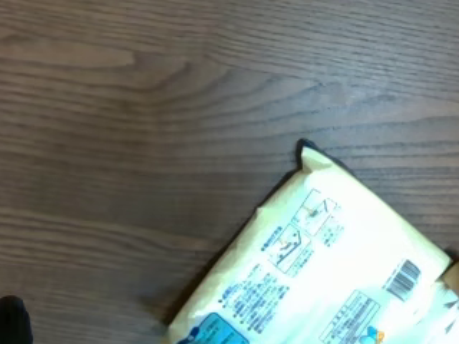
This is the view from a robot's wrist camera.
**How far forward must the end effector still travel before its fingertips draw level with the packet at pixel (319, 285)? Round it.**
17 cm

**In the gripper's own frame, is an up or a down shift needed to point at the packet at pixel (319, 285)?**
down

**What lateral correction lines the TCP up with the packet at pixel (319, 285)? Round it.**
right: 4 cm

